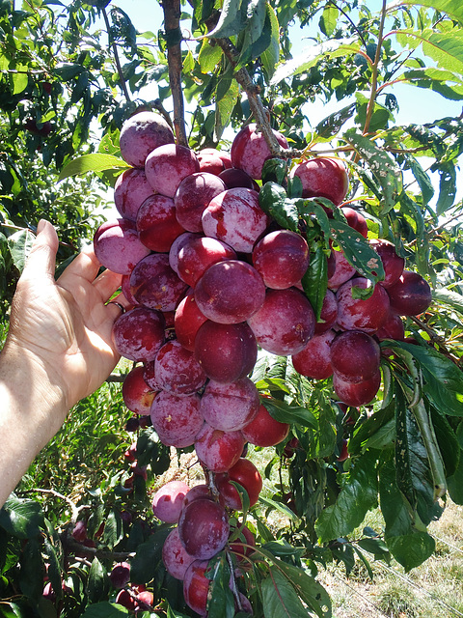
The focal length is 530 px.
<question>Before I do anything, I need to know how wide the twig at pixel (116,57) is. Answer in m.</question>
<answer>0.004 metres</answer>
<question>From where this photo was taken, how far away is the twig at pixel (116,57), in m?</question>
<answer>0.575 metres</answer>
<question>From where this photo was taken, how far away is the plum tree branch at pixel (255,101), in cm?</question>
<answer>31.6 centimetres</answer>
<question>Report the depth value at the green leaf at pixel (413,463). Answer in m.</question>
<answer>0.335 metres</answer>
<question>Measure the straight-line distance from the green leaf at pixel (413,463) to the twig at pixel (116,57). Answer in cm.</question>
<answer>50.5 centimetres</answer>
